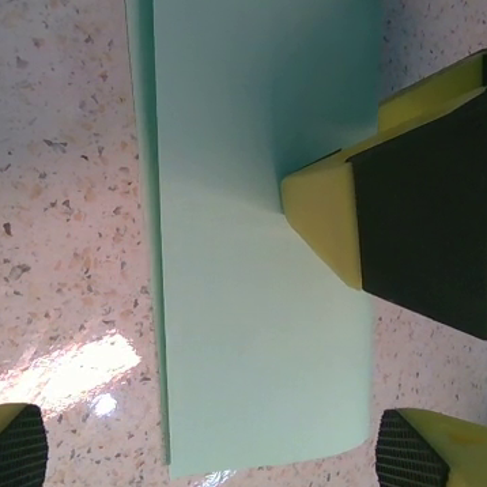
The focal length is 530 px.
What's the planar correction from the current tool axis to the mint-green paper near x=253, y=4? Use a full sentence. To point right at the mint-green paper, I need to shift 1.2 cm to the right and 6.2 cm up.
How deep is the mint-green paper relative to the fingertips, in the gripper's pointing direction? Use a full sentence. The gripper's remaining advance to be level with the mint-green paper is 10.8 cm.
